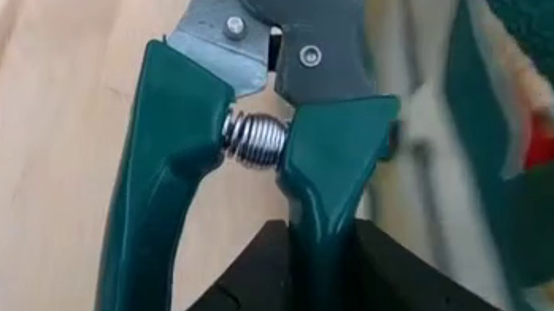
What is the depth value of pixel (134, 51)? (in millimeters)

Approximately 269 millimeters.

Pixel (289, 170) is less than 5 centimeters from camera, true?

No.

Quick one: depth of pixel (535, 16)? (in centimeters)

Approximately 9.7 centimeters.

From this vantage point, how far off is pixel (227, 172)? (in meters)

Approximately 0.262 meters.

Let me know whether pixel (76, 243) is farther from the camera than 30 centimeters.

No.

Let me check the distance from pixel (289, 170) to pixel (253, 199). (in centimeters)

Approximately 16.3 centimeters.

